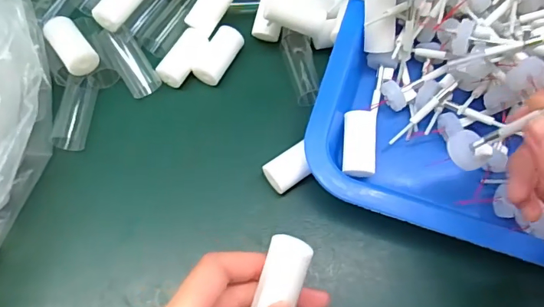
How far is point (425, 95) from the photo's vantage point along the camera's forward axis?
29.4 cm

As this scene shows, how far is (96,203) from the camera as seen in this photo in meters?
0.280

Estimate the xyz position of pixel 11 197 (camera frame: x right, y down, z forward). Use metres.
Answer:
(-0.157, 0.027, 0.271)

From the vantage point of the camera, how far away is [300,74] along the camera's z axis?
1.035ft

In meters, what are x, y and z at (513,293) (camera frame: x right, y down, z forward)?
(0.143, 0.083, 0.266)

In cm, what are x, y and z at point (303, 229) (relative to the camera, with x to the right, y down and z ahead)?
(1.9, 4.8, 28.0)

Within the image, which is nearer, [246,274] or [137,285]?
[246,274]

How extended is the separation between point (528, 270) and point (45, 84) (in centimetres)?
32.0

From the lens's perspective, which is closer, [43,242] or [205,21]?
[43,242]

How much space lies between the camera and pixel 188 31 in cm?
32.0

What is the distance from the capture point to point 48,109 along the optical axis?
29.0cm

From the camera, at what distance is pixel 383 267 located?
0.903 ft

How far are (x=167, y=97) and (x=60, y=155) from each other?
80mm

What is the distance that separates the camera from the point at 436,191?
0.958 ft

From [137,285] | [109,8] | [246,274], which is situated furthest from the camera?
[109,8]

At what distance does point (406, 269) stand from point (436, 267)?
19 mm

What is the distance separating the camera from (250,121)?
31.4 centimetres

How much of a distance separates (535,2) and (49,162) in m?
0.315

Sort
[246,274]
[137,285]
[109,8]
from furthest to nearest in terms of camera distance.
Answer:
[109,8]
[137,285]
[246,274]

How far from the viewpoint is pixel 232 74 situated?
0.328 metres

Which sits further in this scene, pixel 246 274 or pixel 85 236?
pixel 85 236

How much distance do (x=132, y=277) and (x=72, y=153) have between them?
92 mm

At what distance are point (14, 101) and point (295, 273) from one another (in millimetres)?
173
